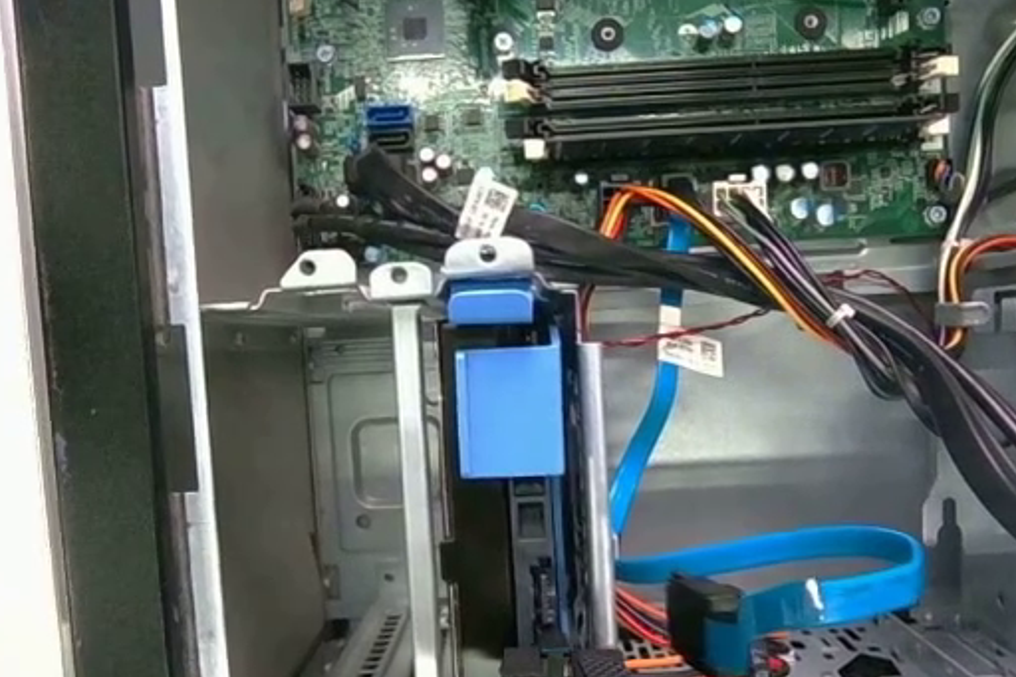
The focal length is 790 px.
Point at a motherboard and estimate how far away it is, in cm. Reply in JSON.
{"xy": [580, 46], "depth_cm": 29.2}
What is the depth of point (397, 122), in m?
0.287
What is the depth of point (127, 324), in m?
0.143
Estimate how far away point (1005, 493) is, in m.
0.194
